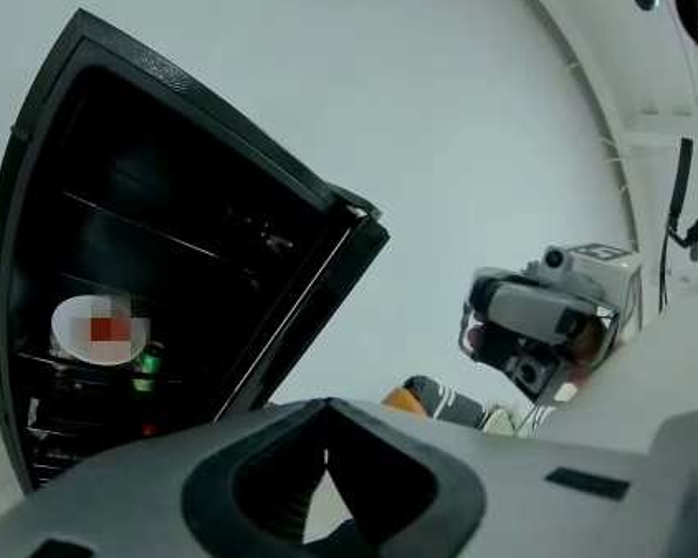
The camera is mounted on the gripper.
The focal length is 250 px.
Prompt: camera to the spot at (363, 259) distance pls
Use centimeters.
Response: I'd say 32.4 cm.

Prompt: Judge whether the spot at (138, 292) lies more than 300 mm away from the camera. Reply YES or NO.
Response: YES

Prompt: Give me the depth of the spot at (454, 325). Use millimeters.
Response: The spot at (454, 325) sits about 1180 mm away.

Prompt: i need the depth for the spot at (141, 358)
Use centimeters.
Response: About 41.8 cm from the camera.

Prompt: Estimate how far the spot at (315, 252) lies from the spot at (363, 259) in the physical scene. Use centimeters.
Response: 6.4 cm or so.

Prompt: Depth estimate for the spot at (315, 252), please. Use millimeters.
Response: Approximately 327 mm.

